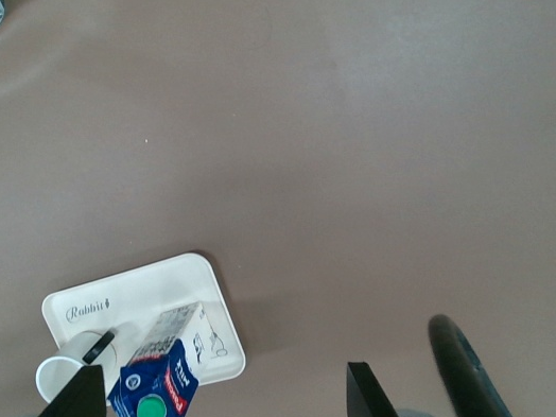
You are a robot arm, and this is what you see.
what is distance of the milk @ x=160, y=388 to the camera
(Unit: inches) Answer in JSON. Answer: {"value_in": 18.5}
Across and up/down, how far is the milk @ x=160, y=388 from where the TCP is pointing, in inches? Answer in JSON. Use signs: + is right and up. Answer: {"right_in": -3.6, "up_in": -6.6}
